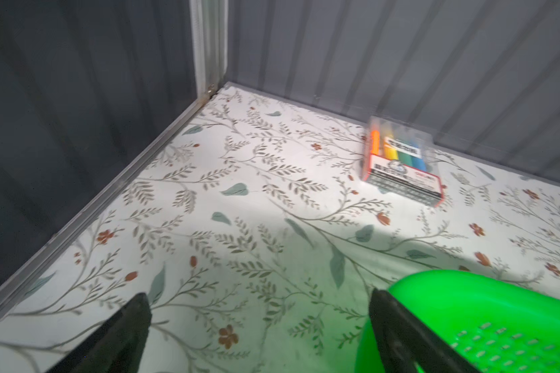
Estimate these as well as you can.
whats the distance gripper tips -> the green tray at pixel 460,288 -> 4.1 in.
